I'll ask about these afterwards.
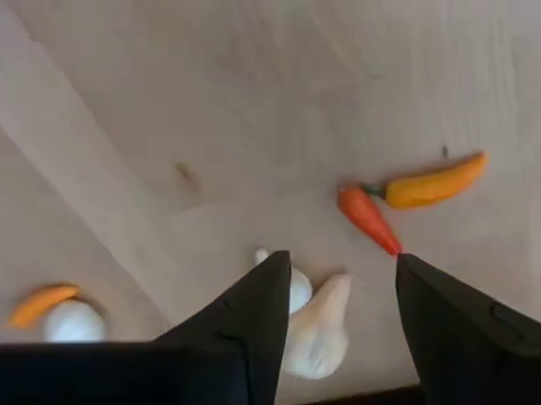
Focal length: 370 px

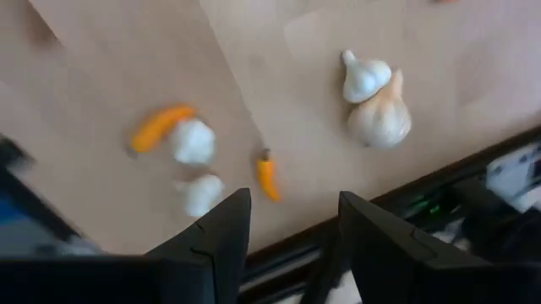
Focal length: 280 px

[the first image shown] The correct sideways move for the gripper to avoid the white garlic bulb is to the right.
